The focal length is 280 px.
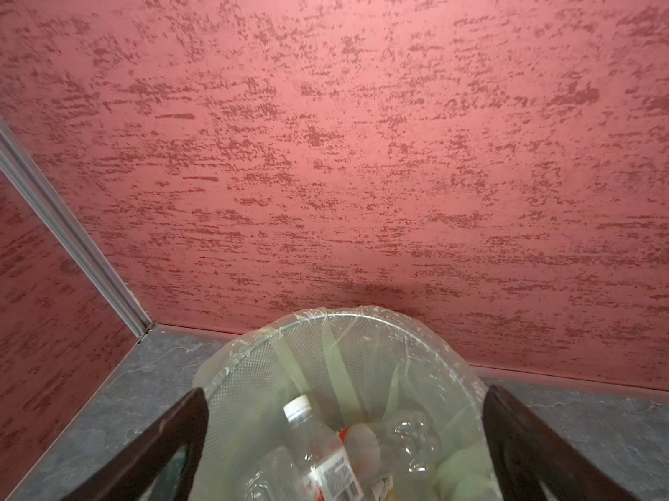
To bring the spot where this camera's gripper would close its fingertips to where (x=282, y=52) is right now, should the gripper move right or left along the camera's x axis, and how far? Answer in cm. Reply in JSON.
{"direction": "left", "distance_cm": 5.9}

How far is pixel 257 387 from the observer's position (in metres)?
0.323

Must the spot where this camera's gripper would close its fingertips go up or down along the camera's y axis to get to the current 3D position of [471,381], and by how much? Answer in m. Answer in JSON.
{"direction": "down", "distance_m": 0.062}

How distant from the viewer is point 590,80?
26.5cm

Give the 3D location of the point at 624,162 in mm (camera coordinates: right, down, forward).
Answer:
(320, -91, 300)

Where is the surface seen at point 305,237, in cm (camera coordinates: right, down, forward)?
(-4.7, -2.1, 46.8)

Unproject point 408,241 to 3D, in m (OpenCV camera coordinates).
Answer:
(0.113, -0.013, 0.424)

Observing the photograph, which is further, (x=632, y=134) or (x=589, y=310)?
(x=589, y=310)

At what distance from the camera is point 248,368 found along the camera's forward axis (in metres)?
0.309

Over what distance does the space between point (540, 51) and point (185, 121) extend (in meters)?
0.425

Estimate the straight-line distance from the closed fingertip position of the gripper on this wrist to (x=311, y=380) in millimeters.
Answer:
302

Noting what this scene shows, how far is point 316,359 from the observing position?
356mm

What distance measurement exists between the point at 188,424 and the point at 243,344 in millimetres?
235

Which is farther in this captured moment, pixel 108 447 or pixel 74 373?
pixel 74 373

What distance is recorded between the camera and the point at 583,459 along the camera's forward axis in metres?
0.064

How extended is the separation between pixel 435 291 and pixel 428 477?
25.0 cm

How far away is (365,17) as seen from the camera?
27.4 cm

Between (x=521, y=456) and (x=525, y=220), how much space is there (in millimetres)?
362

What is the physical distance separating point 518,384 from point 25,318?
930mm

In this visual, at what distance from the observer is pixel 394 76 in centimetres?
29.9

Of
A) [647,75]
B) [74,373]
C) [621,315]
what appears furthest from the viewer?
[74,373]

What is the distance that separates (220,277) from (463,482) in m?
0.509

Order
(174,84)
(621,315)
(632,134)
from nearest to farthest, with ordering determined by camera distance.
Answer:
1. (632,134)
2. (174,84)
3. (621,315)

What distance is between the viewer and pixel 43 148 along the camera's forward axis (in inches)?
19.40

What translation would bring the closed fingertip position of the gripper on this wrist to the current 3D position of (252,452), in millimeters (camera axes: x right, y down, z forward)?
(-97, 174, 243)

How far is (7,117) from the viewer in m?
0.469

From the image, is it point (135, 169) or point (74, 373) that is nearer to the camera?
point (135, 169)
